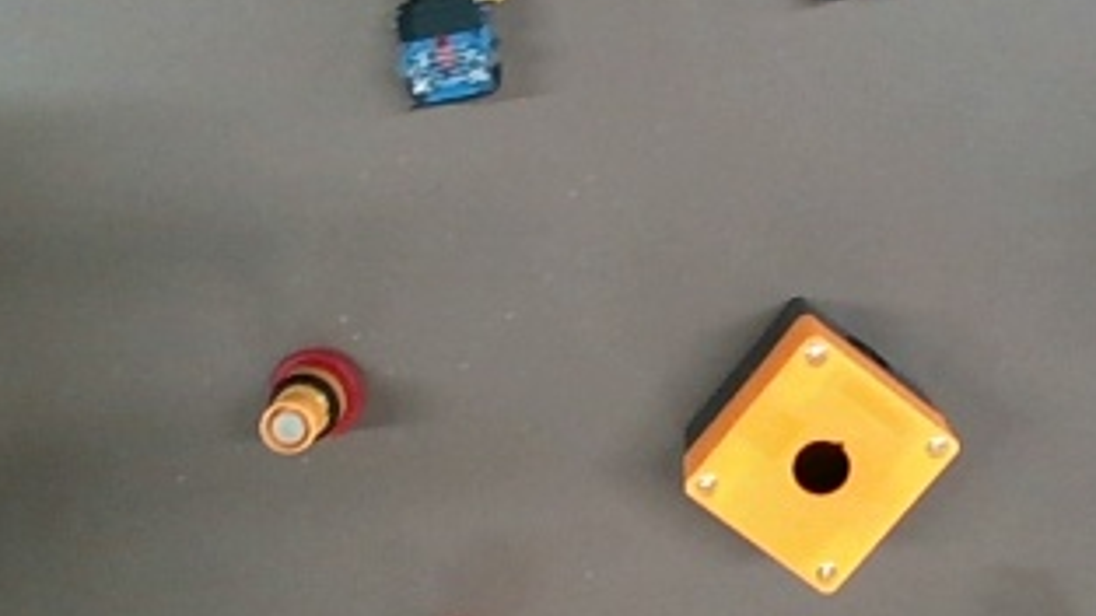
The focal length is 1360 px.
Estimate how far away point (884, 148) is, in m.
0.541
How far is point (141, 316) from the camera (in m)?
0.562
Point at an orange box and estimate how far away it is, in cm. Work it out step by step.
Pixel: (814, 446)
Endpoints: (746, 536), (884, 364)
Apparent size = sqrt((884 - 746)^2 + (536 - 364)^2) = 221 px
Physical size: about 8.3 cm
Depth = focal length * physical size / apparent size = 1360 * 8.3 / 221 = 51.1 cm
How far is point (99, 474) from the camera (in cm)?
57.9
